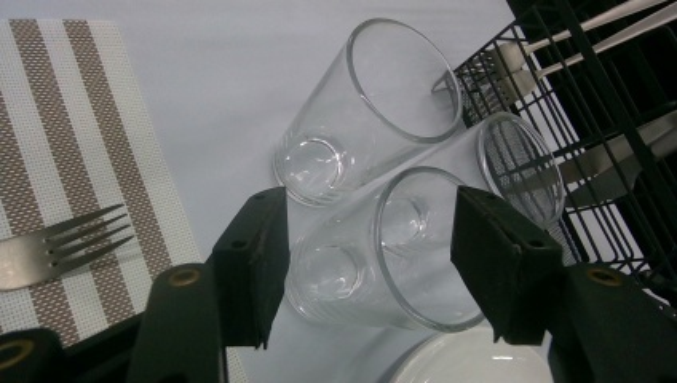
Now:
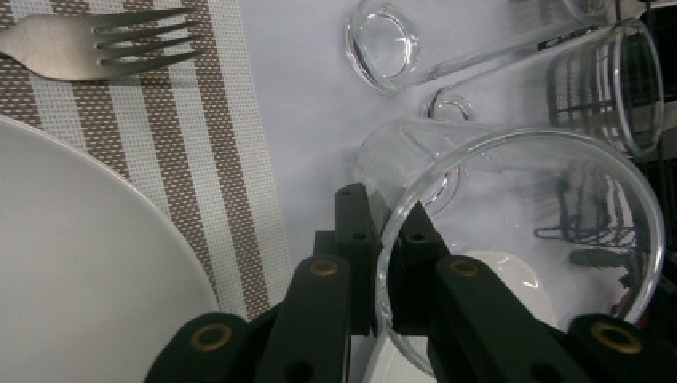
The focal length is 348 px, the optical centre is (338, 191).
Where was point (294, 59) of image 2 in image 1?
[228, 205]
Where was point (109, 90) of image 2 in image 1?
[62, 283]
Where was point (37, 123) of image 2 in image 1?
out of view
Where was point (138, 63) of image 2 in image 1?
[85, 255]
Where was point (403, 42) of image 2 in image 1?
[328, 159]
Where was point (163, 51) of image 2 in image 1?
[108, 236]
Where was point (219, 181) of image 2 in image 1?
hidden
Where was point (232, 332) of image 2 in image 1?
on the gripper
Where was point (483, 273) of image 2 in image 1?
on the gripper
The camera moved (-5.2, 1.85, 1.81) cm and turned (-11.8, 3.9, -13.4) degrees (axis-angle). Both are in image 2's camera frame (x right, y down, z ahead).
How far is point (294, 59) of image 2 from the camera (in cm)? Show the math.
In image 1: (228, 205)
Lens distortion: small
Without the rotation = (228, 205) rotated by (11.8, -3.9, 13.4) degrees = (207, 103)
Disparity in x = 207 - 294 = -87 px
Pixels from centre = 207 - 338 = -131 px
Depth = (focal length · move right - pixels from centre · move ahead) / disparity = (348 · (-5.2) - (-131) · 1.81) / (-87) = (-1809.6 - (-237.11)) / (-87) = -1572.49 / (-87) = 18.1 cm
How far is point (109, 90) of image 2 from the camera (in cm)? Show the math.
In image 1: (62, 283)
Lens distortion: small
Without the rotation = (62, 283) rotated by (11.8, -3.9, 13.4) degrees = (19, 142)
Disparity in x = 19 - 109 = -90 px
Pixels from centre = 19 - 338 = -319 px
Depth = (focal length · move right - pixels from centre · move ahead) / disparity = (348 · (-5.2) - (-319) · 1.81) / (-90) = (-1809.6 - (-577.39)) / (-90) = -1232.21 / (-90) = 13.7 cm
